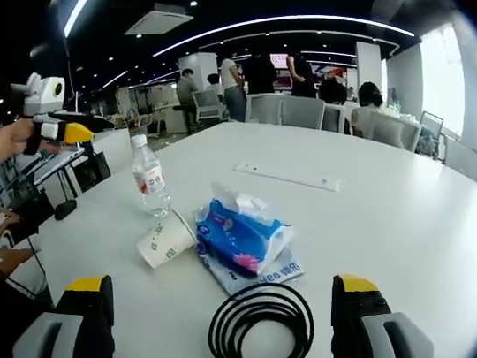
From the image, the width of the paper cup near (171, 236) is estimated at 5 cm.
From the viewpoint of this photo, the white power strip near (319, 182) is 44 cm away.
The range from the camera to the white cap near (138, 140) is 33 cm.
